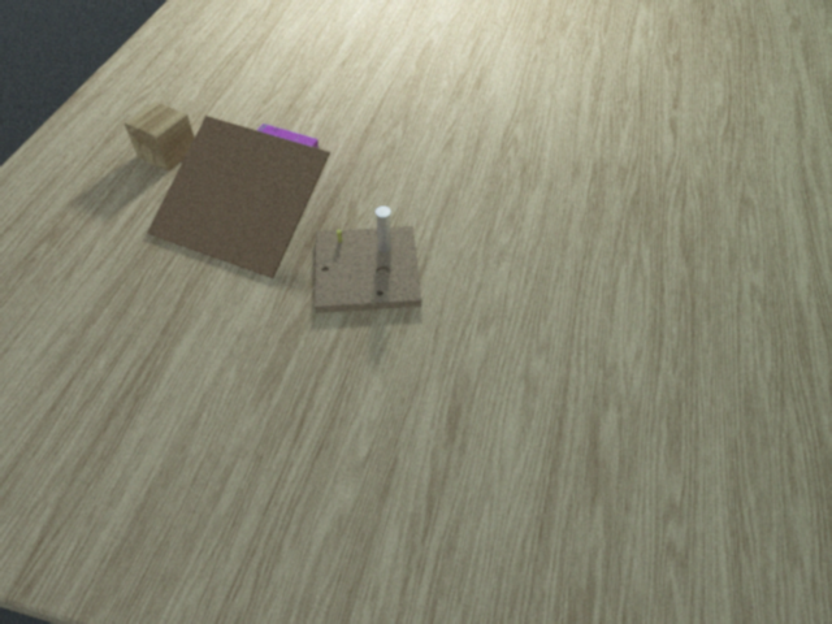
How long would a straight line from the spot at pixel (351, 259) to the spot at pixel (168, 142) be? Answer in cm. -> 23.1
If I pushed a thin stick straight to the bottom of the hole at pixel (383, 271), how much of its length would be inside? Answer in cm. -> 0.4
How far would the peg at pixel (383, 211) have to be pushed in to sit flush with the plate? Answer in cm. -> 4.2
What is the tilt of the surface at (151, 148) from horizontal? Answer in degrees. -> 90
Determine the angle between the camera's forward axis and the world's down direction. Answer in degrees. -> 39
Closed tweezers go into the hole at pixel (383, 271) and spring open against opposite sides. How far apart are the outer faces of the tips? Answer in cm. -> 1.3
